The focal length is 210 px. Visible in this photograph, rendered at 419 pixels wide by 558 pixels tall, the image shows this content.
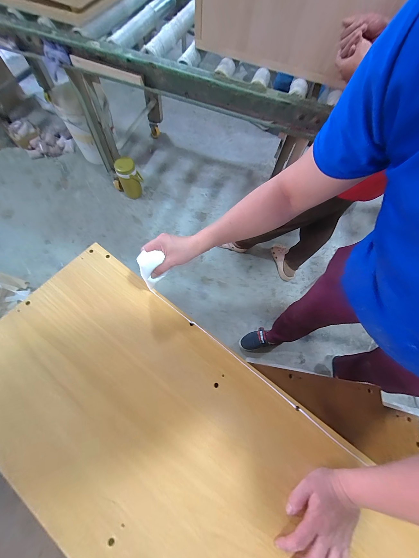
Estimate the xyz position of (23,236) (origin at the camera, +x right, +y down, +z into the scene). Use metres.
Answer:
(-1.100, -0.252, 1.238)

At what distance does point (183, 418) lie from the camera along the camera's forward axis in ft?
1.305

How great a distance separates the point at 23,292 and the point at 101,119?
96.6 centimetres

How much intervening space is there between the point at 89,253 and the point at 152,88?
32.23 inches

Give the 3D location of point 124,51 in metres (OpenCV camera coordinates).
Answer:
(-0.311, -0.829, 0.763)

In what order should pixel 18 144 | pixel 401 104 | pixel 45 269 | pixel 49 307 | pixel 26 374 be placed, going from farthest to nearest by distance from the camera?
pixel 18 144
pixel 45 269
pixel 49 307
pixel 26 374
pixel 401 104

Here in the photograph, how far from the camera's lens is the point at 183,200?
1478 mm

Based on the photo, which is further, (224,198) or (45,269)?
(224,198)

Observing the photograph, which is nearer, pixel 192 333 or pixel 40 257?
pixel 192 333

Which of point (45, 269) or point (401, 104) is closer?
point (401, 104)

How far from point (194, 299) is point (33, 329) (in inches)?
32.29

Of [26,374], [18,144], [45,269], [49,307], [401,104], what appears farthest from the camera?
[18,144]

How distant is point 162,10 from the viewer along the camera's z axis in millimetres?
1024

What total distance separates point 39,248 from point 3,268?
207mm

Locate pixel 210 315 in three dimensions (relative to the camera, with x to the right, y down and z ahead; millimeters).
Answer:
(6, 205, 1176)

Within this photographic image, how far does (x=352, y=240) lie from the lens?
1404mm

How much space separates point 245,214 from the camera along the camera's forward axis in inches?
15.47

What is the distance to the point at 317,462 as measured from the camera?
1.268ft

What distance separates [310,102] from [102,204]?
127.4 cm

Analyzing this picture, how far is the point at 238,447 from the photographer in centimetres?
38.5

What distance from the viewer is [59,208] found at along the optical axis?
1326 millimetres

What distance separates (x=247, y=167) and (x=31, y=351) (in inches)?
68.00

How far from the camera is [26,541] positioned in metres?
0.362
